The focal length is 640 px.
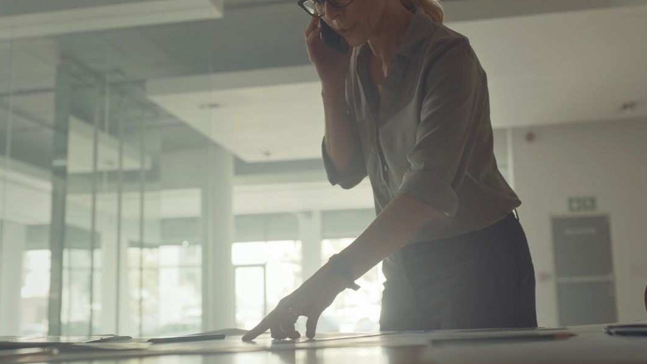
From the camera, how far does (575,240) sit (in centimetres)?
786

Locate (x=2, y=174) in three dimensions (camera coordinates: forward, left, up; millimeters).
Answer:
(4680, 2356, 59)

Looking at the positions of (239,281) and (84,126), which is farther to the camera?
(239,281)

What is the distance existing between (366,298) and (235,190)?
4.19 m

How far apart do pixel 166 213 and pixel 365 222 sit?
8502 millimetres

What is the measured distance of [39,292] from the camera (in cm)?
457

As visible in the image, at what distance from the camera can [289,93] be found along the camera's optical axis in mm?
6564

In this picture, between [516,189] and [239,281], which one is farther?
[239,281]

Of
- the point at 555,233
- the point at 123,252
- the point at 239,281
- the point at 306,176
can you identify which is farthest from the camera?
the point at 239,281

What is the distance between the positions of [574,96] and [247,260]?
903 cm

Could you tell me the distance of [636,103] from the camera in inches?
286

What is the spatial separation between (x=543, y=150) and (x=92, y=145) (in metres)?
5.67

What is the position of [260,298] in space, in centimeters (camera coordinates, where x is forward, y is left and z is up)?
(1308, 129, -239)

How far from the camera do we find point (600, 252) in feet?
25.5

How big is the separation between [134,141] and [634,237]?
20.0 feet

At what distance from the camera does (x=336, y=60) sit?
141 centimetres

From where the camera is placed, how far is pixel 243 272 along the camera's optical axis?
1338 cm

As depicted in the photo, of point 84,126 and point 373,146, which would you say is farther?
point 84,126

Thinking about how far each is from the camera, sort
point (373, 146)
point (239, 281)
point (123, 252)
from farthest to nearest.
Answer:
point (239, 281) → point (123, 252) → point (373, 146)

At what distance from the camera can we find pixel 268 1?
5.74 metres

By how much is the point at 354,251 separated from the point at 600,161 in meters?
7.90

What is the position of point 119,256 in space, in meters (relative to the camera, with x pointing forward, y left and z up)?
(4.55, 1.46, -0.53)

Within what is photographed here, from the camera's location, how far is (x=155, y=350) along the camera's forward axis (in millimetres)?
615
